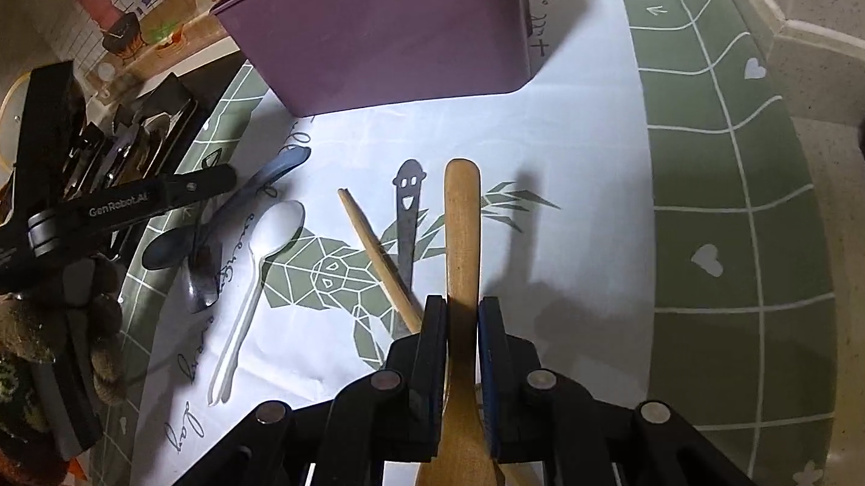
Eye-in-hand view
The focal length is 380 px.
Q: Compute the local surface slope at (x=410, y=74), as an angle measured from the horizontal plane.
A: 89 deg
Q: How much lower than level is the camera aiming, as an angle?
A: 58 deg
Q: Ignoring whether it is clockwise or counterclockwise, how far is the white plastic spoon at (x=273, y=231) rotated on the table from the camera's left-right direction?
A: 73 deg
